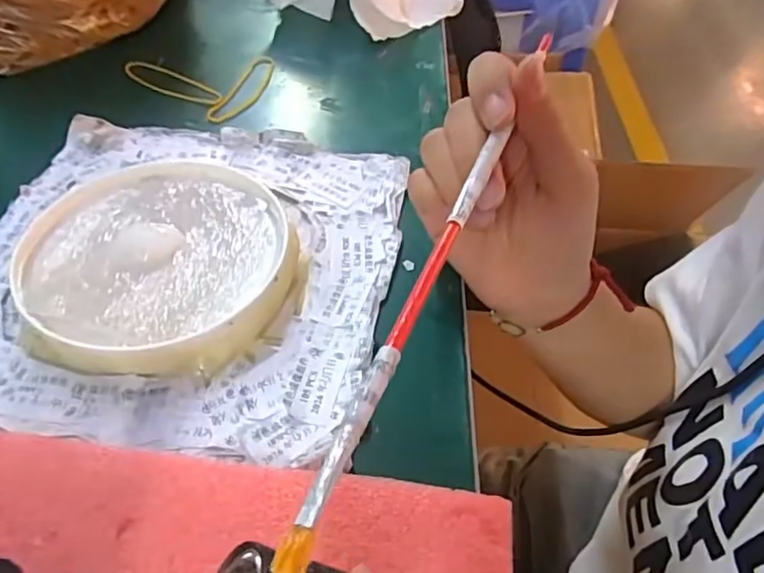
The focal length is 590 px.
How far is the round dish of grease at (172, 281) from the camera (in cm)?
27.2
